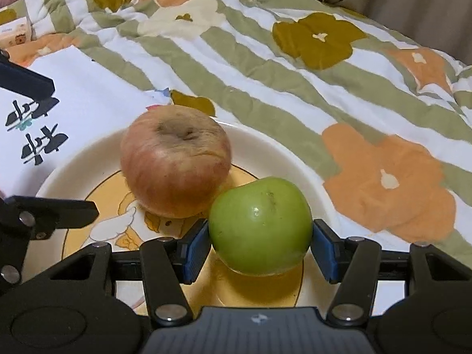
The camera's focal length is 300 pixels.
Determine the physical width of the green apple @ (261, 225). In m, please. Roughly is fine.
0.05
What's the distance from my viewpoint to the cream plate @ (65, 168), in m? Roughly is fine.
0.18
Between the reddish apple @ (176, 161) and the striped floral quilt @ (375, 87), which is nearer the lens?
reddish apple
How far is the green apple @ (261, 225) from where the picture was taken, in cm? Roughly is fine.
12
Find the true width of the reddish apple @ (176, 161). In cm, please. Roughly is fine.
7
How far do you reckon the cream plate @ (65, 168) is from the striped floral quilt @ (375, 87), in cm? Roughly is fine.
60
